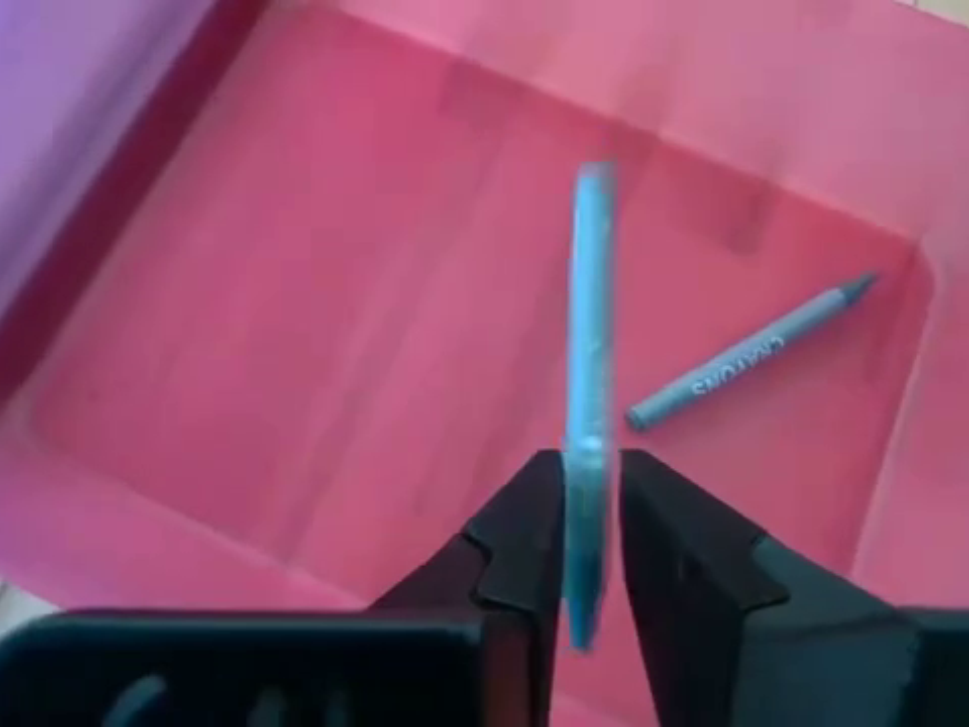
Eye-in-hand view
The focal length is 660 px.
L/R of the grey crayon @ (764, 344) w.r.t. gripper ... right
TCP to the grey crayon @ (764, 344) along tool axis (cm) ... 8.5
